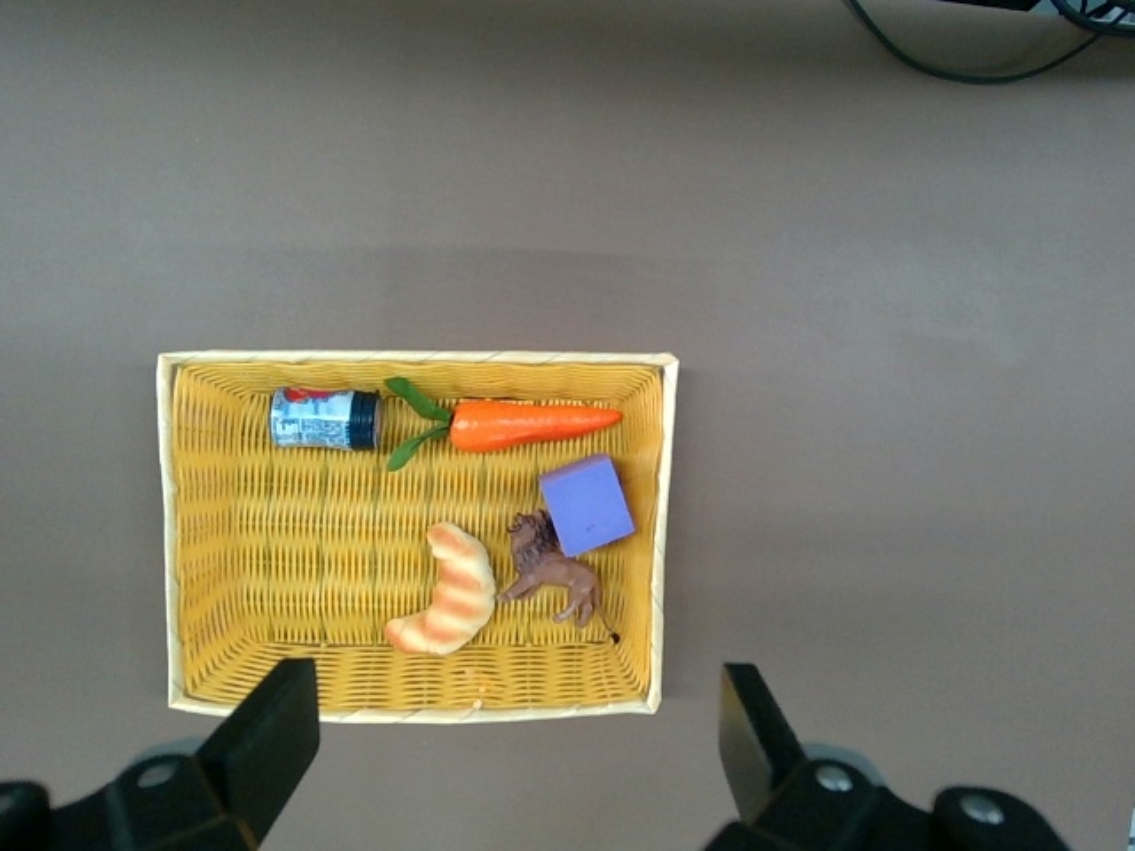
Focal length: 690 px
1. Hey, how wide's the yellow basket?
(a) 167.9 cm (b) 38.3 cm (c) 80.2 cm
(b)
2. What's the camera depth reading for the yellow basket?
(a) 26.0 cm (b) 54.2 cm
(b)
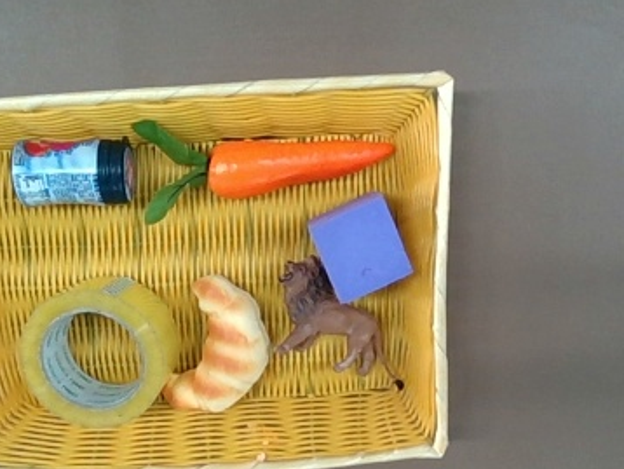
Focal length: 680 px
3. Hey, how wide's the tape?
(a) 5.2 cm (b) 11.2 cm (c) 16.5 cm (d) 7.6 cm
(b)
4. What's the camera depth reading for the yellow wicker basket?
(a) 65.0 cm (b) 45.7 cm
(b)
